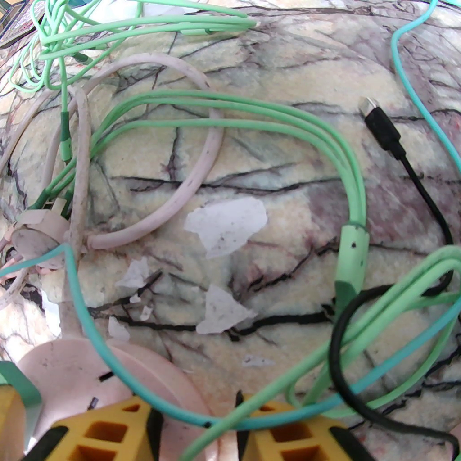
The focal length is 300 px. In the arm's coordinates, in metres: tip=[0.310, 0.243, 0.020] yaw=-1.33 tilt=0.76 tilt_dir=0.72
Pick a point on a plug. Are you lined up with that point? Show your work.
Plug: pixel (376, 119)
Spot straight below the gripper: (207, 383)
Offset right in the image ~ 0.068 m
Offset up in the image ~ 0.096 m
Image right, in the arm's axes = (cos(yaw), sin(yaw)) = (cos(-1.33), sin(-1.33)) = (0.238, -0.971)
Image up, in the arm's axes = (-sin(yaw), cos(yaw)) = (0.971, 0.238)
Move = offset right * image right + offset up * image up = 0.068 * (0.238, -0.971) + 0.096 * (0.971, 0.238) = (0.109, -0.043) m
Target = tip + move = (0.310, 0.243) + (0.109, -0.043) = (0.419, 0.200) m
Length of the move = sqrt(0.109**2 + (-0.043)**2) = 0.117 m
Lined up (within 0.02 m)? 0.117 >= 0.02, so no
